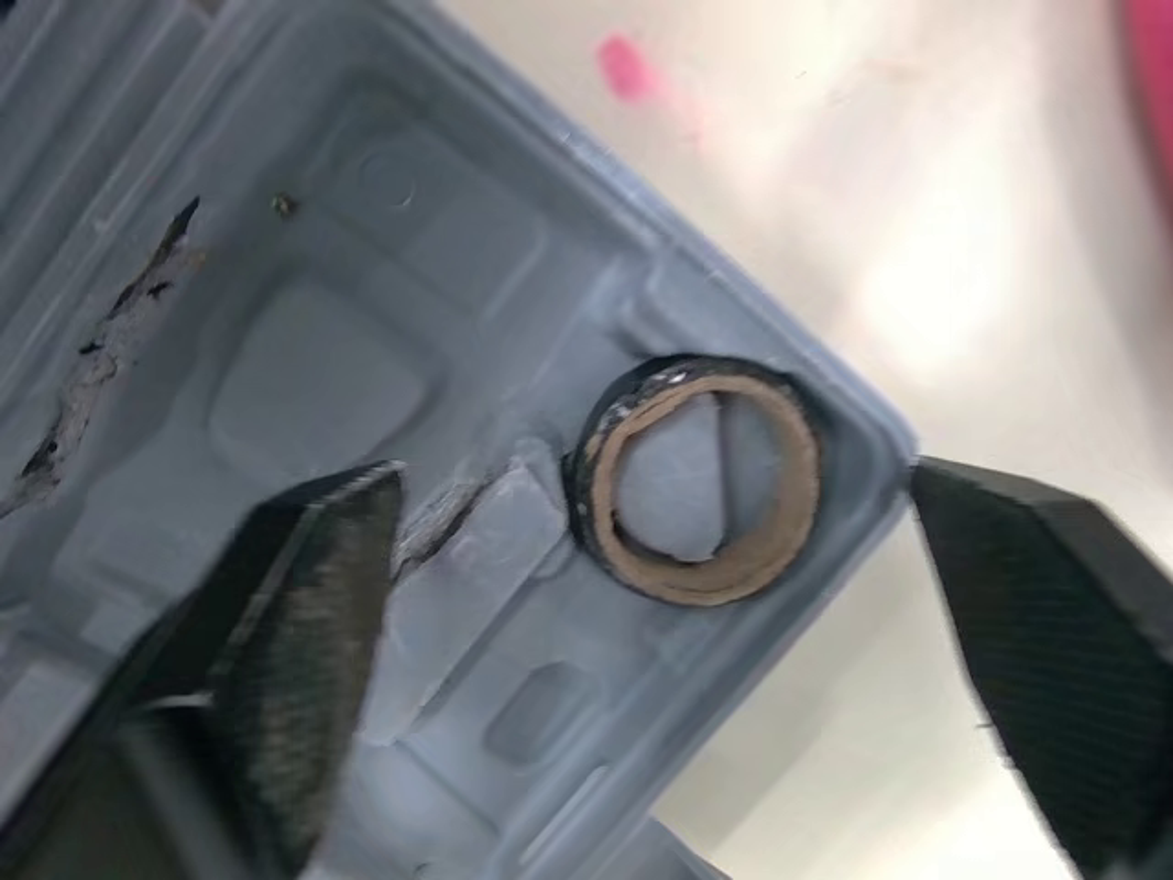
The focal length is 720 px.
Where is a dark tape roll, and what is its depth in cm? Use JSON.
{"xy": [646, 395], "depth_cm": 10.7}
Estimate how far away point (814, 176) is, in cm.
11.5
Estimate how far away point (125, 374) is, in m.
0.100
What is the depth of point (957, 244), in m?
0.121
